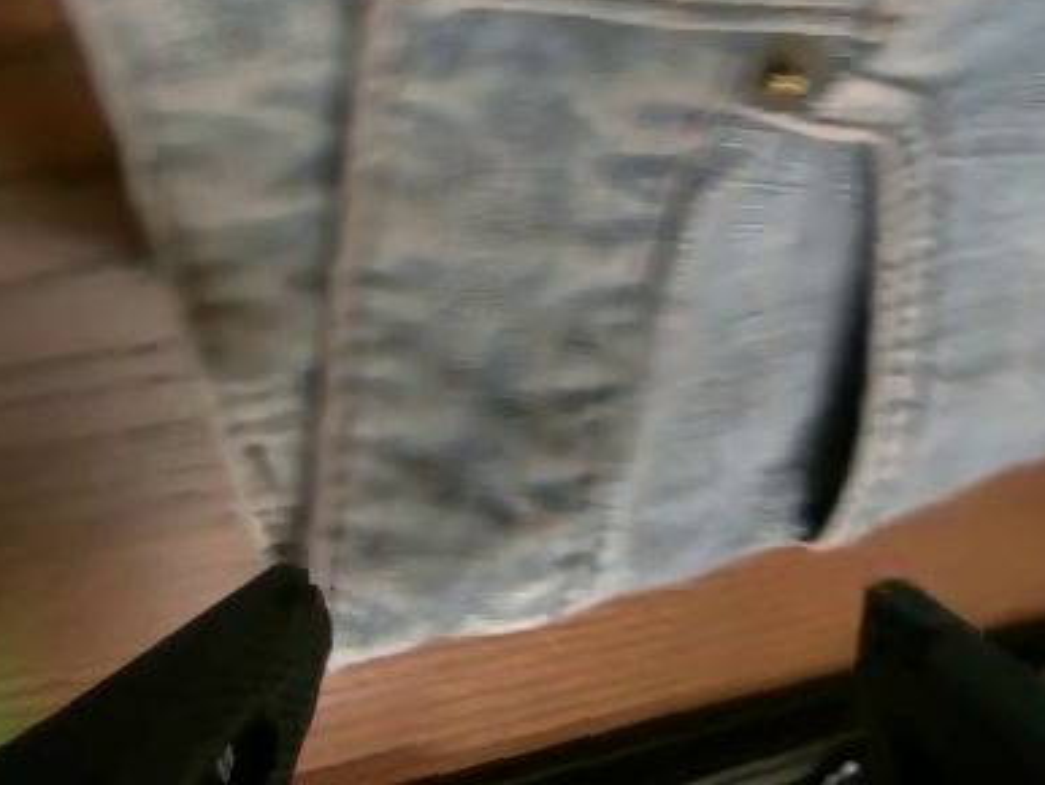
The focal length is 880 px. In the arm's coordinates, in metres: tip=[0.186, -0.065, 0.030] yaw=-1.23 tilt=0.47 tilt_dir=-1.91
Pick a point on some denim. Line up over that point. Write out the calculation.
Denim: pixel (545, 266)
Spot straight below the gripper: (473, 330)
Gap right in the image ≈ 0.011 m
Gap up in the image ≈ 0.008 m
Image right, in the arm's axes = (cos(yaw), sin(yaw)) = (cos(-1.23), sin(-1.23)) = (0.334, -0.942)
Image up, in the arm's axes = (-sin(yaw), cos(yaw)) = (0.942, 0.334)
Move = gap right × image right + gap up × image up = 0.011 × (0.334, -0.942) + 0.008 × (0.942, 0.334) = (0.011, -0.008) m
Goal = tip + move = (0.186, -0.065) + (0.011, -0.008) = (0.197, -0.073) m
Distance to move = √(0.011² + (-0.008)²) = 0.014 m
Already lined up (within 0.02 m)? 0.014 < 0.02, so yes
